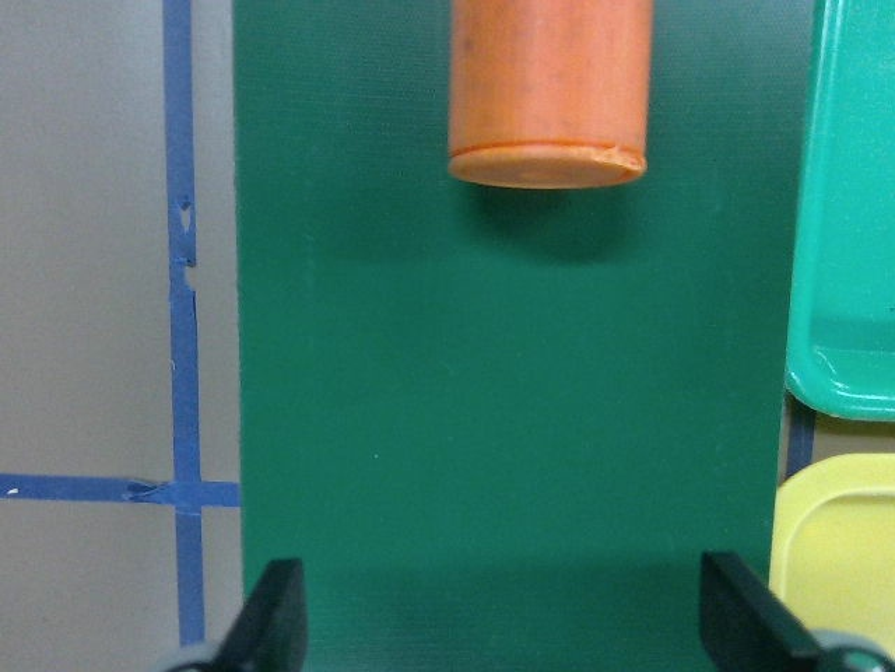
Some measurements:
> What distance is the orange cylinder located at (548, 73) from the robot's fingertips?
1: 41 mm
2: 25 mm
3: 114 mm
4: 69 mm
3
